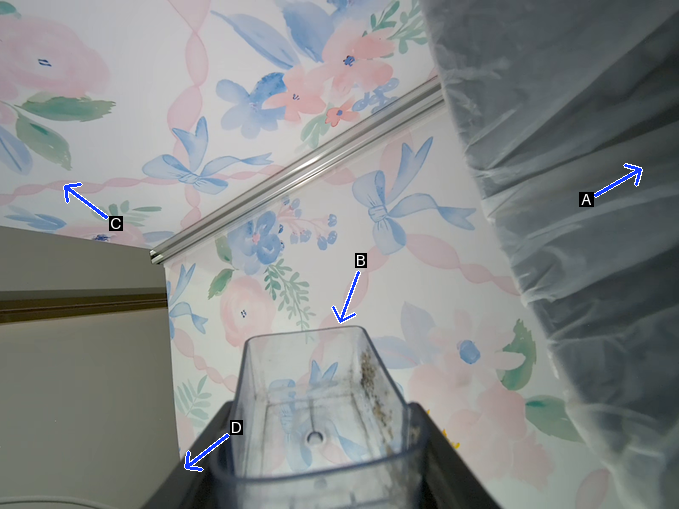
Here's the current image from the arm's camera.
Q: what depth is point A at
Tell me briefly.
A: Somewhere near 5.3 inches.
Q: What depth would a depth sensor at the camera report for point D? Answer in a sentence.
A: Point D sits about 2.6 inches away.
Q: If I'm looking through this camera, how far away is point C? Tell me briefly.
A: 16.5 inches from the camera.
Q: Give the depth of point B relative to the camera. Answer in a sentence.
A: It's 19.6 inches away.
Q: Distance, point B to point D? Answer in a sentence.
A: My estimate is 17.3 inches.
